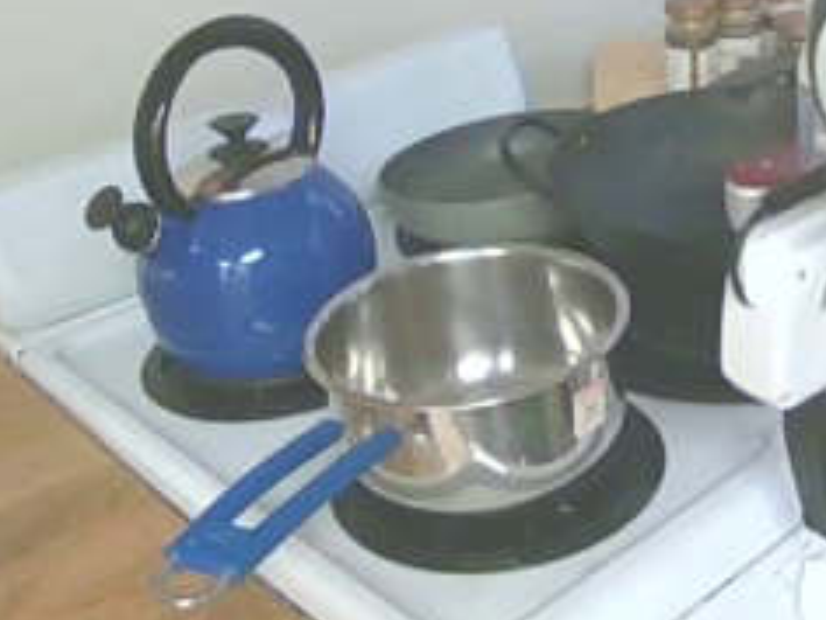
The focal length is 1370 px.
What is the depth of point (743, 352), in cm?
59.5
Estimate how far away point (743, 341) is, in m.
0.593
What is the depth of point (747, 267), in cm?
57.7
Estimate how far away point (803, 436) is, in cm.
64.8
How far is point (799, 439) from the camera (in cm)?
65.1
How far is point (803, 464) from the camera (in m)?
0.659
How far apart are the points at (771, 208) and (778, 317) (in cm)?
4.6
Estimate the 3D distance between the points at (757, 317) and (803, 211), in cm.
4.9
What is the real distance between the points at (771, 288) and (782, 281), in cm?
0.6
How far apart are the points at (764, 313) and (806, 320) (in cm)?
2.1
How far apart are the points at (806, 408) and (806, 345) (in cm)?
5.6
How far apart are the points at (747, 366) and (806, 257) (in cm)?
5.6
